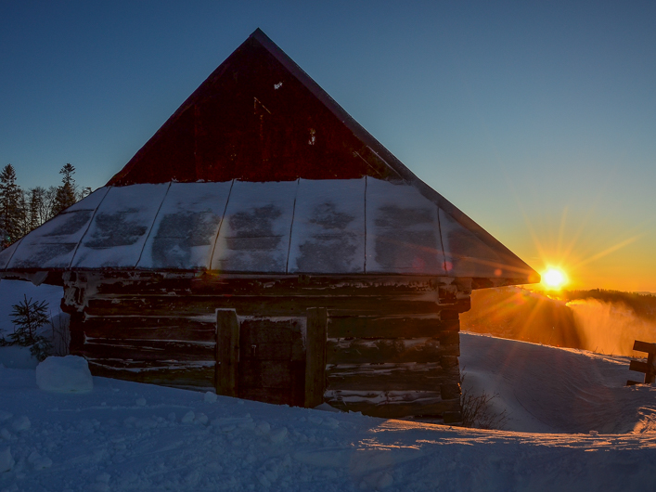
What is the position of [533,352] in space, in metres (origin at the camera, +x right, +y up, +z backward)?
(7.00, -3.61, -13.13)

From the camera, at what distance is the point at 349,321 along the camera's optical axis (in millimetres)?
5493

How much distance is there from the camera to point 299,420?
3649 mm

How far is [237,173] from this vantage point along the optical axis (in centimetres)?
652

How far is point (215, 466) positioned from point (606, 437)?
339 cm

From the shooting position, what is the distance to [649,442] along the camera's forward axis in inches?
121

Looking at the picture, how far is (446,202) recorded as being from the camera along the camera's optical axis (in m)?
5.83

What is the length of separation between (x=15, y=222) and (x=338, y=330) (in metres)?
41.0

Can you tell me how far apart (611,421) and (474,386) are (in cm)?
294

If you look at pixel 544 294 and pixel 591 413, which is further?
pixel 544 294

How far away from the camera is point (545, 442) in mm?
3182

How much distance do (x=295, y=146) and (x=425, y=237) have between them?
8.72 ft

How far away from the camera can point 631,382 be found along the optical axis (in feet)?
29.6

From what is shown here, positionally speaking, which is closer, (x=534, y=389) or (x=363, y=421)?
(x=363, y=421)

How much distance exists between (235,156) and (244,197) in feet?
2.87

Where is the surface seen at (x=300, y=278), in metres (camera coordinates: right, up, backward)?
(-0.37, -0.44, -5.24)

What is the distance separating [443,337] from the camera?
541cm

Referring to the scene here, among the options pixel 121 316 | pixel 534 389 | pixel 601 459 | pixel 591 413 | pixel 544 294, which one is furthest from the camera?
pixel 544 294

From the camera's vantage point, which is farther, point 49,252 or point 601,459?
point 49,252

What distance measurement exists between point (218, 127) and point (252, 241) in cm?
248

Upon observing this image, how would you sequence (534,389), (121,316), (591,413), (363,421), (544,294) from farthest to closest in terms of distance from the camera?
1. (544,294)
2. (534,389)
3. (591,413)
4. (121,316)
5. (363,421)

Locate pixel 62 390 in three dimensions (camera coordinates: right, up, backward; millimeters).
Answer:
(-2749, -1495, -4073)

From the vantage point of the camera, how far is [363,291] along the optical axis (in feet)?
18.0
